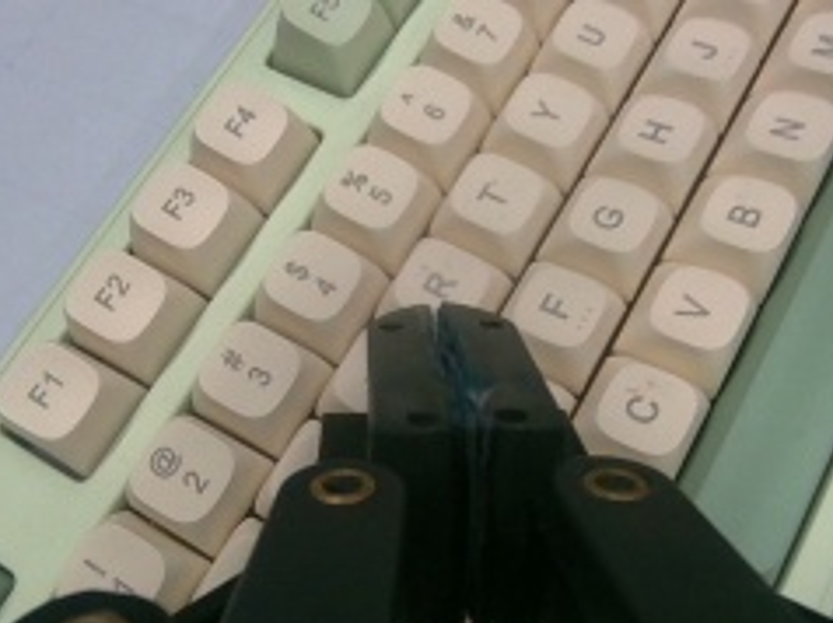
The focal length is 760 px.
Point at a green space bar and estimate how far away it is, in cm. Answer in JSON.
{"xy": [785, 407], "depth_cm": 11.3}
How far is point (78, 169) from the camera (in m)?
0.186
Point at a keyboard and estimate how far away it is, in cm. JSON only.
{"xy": [708, 183], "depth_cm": 12.8}
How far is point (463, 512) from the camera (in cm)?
8.7
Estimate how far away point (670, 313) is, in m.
0.118
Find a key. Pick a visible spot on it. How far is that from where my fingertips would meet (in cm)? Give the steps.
Where the fingertips would meet: at (429, 388), depth ≈ 10.8 cm
Key: at (64, 397), depth ≈ 12.1 cm
Ahead = object depth - fingertip depth = 12.1 - 10.8 = 1.3 cm
Right of the fingertips ≈ -5.8 cm
Down from the fingertips ≈ 0.1 cm
Total distance = √(ahead² + right² + down²) = √(1.3² + (-5.8)² + 0.1²) = 5.9 cm
